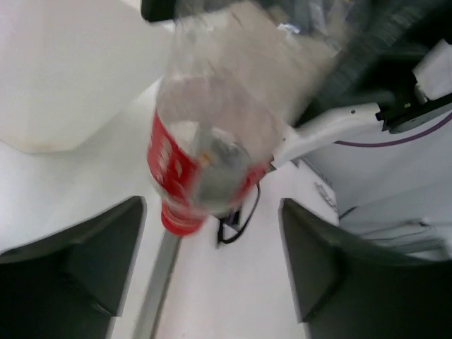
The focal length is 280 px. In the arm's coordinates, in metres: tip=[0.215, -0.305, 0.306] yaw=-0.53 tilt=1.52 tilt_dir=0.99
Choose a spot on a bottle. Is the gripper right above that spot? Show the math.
Bottle: pixel (204, 162)
Where the gripper would land: (48, 289)
Offset right in the picture ~ -0.010 m, ignoring height (the point only appears right of the landing spot because of the viewpoint)
Offset up in the picture ~ 0.019 m
Picture right, in the arm's axes = (cos(yaw), sin(yaw)) = (cos(-0.53), sin(-0.53)) = (0.863, -0.506)
Picture up, in the arm's axes = (-sin(yaw), cos(yaw)) = (0.506, 0.863)
Move = offset right * picture right + offset up * picture up = -0.010 * (0.863, -0.506) + 0.019 * (0.506, 0.863) = (0.001, 0.021) m
Target = tip + move = (0.215, -0.305) + (0.001, 0.021) = (0.216, -0.284) m
Distance to move = sqrt(0.001**2 + 0.021**2) = 0.021 m
Lined up (within 0.02 m)? 0.021 >= 0.02, so no
